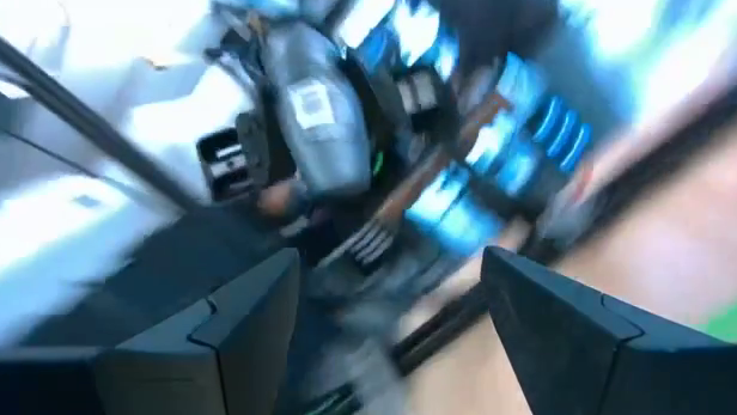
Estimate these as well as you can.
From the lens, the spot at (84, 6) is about 198.9 cm away.
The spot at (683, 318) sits 41.0 cm from the camera.
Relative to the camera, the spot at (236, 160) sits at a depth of 26.7 cm.
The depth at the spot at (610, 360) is 6.2 cm.
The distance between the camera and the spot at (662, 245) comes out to 48.8 cm.
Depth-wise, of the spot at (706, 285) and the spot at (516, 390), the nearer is the spot at (706, 285).
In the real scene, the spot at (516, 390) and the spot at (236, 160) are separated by 46.3 cm, point to point.
